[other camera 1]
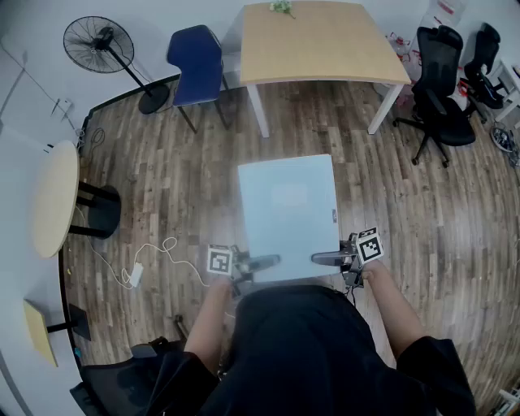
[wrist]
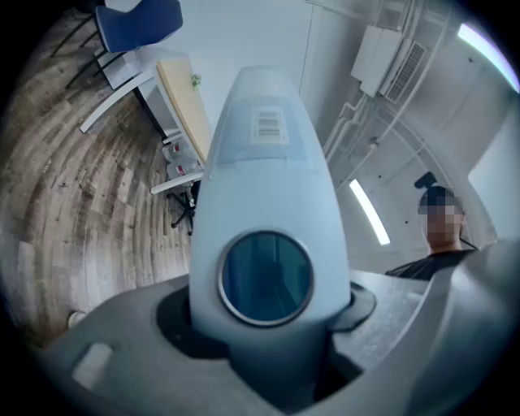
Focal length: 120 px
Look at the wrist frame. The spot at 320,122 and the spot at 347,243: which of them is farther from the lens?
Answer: the spot at 347,243
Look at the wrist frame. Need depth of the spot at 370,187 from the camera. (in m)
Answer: roughly 2.16 meters
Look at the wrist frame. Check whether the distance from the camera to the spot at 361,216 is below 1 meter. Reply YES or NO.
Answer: NO
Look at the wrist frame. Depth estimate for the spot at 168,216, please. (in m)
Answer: roughly 1.32 meters
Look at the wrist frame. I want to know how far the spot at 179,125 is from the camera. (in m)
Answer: roughly 0.66 meters
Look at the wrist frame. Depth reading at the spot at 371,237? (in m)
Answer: roughly 2.53 meters
